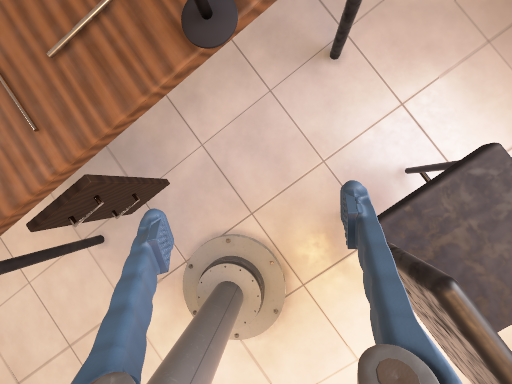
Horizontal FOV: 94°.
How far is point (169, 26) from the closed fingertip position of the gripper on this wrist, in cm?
52.3

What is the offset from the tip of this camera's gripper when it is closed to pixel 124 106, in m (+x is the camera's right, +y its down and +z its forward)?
(-0.287, -0.204, 0.345)

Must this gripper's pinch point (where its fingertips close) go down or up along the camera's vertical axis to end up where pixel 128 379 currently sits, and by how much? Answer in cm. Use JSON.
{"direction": "down", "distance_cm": 3.7}

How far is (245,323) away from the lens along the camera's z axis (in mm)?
1117

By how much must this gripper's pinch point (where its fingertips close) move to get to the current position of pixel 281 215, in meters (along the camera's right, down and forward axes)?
(0.133, 0.105, 1.045)

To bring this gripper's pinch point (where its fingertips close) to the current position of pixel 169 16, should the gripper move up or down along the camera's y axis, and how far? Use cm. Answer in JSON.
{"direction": "up", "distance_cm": 38.7}

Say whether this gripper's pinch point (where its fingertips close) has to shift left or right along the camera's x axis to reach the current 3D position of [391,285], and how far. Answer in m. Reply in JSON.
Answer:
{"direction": "right", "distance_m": 0.051}

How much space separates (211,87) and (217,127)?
8.37 inches

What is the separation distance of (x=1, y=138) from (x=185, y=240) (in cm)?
85.5

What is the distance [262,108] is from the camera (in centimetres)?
121.9

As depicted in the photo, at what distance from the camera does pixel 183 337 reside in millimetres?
716

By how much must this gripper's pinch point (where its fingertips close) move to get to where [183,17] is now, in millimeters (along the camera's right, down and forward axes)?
(-148, -375, 313)

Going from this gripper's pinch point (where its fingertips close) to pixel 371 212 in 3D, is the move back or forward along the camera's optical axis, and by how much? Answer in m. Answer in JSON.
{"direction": "back", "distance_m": 0.044}

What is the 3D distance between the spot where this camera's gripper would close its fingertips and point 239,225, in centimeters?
109.0

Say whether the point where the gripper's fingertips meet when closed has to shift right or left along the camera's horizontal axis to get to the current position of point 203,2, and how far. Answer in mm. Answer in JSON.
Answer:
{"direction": "left", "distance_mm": 94}

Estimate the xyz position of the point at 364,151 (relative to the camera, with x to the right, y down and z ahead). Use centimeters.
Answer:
(52.9, -19.8, 115.9)

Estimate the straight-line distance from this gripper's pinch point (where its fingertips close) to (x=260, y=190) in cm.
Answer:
105.6

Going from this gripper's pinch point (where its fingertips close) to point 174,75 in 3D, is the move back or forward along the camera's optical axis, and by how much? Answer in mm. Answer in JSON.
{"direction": "forward", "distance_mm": 335}

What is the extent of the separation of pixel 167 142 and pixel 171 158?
0.090 meters

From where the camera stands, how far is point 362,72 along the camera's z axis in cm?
115.1
